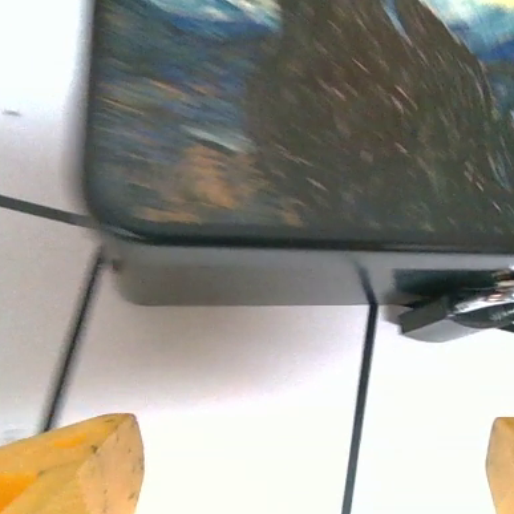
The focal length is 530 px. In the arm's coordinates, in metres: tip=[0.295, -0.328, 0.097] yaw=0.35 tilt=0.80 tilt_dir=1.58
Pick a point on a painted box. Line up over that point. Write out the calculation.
Painted box: pixel (349, 88)
Going straight down, the gripper lands at: (226, 423)
Error right in the picture: about 0.009 m
Error up in the picture: about 0.075 m
Picture right, in the arm's axes = (cos(yaw), sin(yaw)) = (cos(0.35), sin(0.35)) = (0.939, 0.343)
Picture up, in the arm's axes = (-sin(yaw), cos(yaw)) = (-0.343, 0.939)
Move = error right * picture right + error up * picture up = 0.009 * (0.939, 0.343) + 0.075 * (-0.343, 0.939) = (-0.017, 0.074) m
Goal = tip + move = (0.295, -0.328) + (-0.017, 0.074) = (0.278, -0.254) m
Length of the move = sqrt((-0.017)^2 + 0.074^2) = 0.076 m
Already lined up (within 0.02 m)? 0.076 >= 0.02, so no
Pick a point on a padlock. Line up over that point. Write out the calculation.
Padlock: pixel (482, 303)
Going straight down, the gripper lands at: (226, 423)
Error right in the picture: about 0.068 m
Error up in the picture: about 0.036 m
Picture right, in the arm's axes = (cos(yaw), sin(yaw)) = (cos(0.35), sin(0.35)) = (0.939, 0.343)
Picture up, in the arm's axes = (-sin(yaw), cos(yaw)) = (-0.343, 0.939)
Move = error right * picture right + error up * picture up = 0.068 * (0.939, 0.343) + 0.036 * (-0.343, 0.939) = (0.052, 0.057) m
Goal = tip + move = (0.295, -0.328) + (0.052, 0.057) = (0.347, -0.271) m
Length of the move = sqrt(0.052^2 + 0.057^2) = 0.077 m
Already lined up (within 0.02 m)? 0.077 >= 0.02, so no
